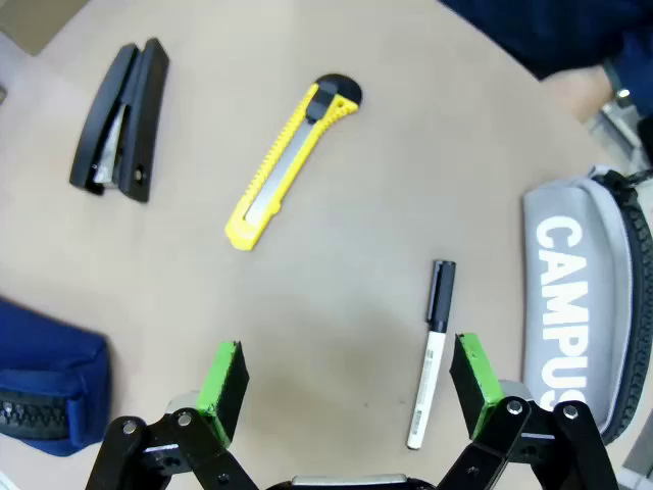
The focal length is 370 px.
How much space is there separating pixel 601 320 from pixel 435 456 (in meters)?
0.158

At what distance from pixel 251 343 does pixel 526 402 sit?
185 mm

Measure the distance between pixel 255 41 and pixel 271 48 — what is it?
0.015 meters

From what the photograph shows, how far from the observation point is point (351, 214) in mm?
256

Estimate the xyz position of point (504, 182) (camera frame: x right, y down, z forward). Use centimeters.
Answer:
(14.3, -5.7, 27.4)

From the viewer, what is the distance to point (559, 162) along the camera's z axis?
0.285m

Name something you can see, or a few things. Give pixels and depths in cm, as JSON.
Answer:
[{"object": "pen", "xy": [434, 348], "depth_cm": 25.2}]

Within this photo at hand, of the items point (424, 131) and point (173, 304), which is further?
point (424, 131)

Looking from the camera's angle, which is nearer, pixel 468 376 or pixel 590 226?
pixel 468 376

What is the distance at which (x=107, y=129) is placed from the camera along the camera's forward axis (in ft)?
0.709

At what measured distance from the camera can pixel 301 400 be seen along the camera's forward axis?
24.0 cm

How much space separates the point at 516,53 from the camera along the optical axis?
344 mm

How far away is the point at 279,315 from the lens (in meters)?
0.243

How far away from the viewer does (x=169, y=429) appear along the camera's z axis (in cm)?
8.8

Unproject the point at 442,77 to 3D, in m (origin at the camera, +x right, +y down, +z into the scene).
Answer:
(0.096, -0.146, 0.278)

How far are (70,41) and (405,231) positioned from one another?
1.105 ft

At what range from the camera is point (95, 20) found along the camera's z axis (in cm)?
24.5

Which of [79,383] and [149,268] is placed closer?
[79,383]
